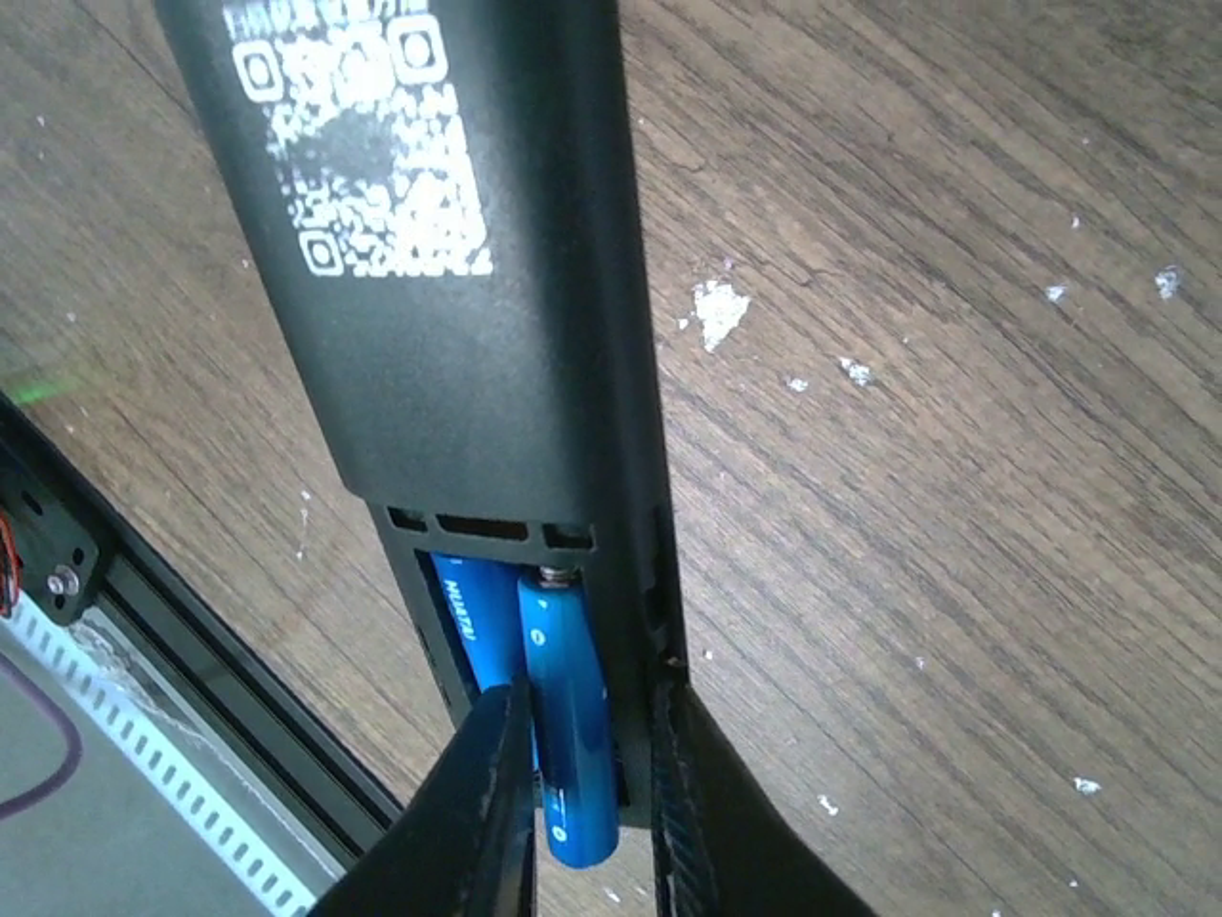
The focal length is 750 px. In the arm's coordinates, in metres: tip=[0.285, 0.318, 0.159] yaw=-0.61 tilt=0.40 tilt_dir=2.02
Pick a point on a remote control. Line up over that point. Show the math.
Remote control: at (461, 230)
Spot straight below the gripper: (619, 727)
Error right in the picture: about -0.005 m
Error up in the picture: about 0.060 m
Picture right, in the arm's axes = (cos(yaw), sin(yaw)) = (cos(-0.61), sin(-0.61)) = (0.820, -0.573)
Picture up, in the arm's axes = (-sin(yaw), cos(yaw)) = (0.573, 0.820)
Move = error right * picture right + error up * picture up = -0.005 * (0.820, -0.573) + 0.060 * (0.573, 0.820) = (0.030, 0.052) m
Target = tip + move = (0.285, 0.318) + (0.030, 0.052) = (0.315, 0.370) m
Distance to move = sqrt(0.030^2 + 0.052^2) = 0.060 m
Lined up already (within 0.02 m)? 0.060 >= 0.02, so no
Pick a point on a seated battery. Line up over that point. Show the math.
Seated battery: at (461, 608)
Spot straight below the gripper: (619, 727)
Error right in the picture: about -0.019 m
Error up in the picture: about 0.016 m
Picture right, in the arm's axes = (cos(yaw), sin(yaw)) = (cos(-0.61), sin(-0.61)) = (0.820, -0.573)
Picture up, in the arm's axes = (-sin(yaw), cos(yaw)) = (0.573, 0.820)
Move = error right * picture right + error up * picture up = -0.019 * (0.820, -0.573) + 0.016 * (0.573, 0.820) = (-0.006, 0.024) m
Target = tip + move = (0.285, 0.318) + (-0.006, 0.024) = (0.279, 0.342) m
Distance to move = sqrt((-0.006)^2 + 0.024^2) = 0.025 m
Lined up already (within 0.02 m)? 0.025 >= 0.02, so no
